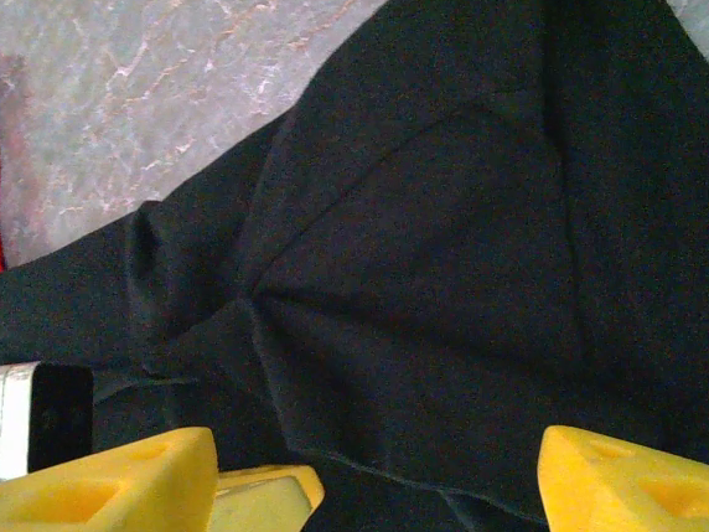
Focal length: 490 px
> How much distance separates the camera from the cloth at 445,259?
6.5 in
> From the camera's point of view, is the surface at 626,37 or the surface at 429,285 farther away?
The surface at 429,285
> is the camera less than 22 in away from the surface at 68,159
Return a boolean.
True
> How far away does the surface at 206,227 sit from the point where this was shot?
8.2 in
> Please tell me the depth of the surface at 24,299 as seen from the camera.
13.2 in
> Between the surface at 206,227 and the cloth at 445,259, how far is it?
4.1 in
